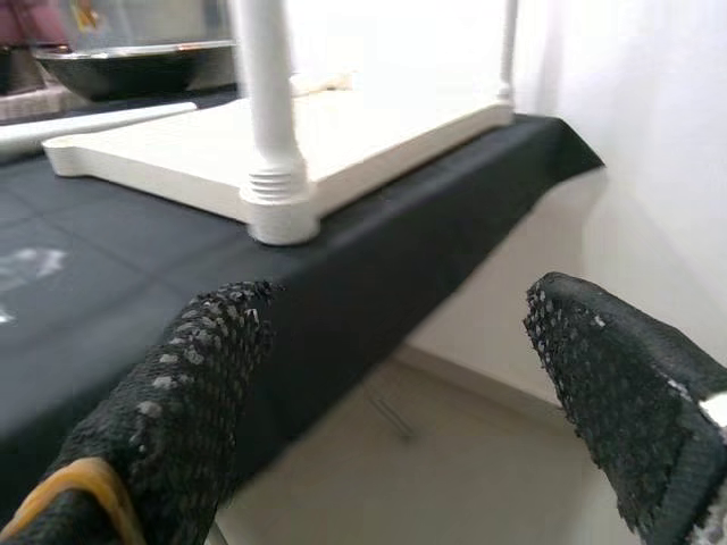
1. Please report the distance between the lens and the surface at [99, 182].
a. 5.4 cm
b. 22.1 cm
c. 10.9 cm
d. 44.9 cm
d. 44.9 cm
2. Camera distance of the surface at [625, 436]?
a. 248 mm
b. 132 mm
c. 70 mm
c. 70 mm
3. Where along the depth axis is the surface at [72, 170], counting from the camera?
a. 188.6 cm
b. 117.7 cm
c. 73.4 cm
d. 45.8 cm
d. 45.8 cm
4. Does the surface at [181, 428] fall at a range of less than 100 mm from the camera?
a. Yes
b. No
a. Yes
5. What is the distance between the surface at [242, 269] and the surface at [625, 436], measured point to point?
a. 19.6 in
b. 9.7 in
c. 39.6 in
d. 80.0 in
b. 9.7 in
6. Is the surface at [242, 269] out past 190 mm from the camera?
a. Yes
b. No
a. Yes
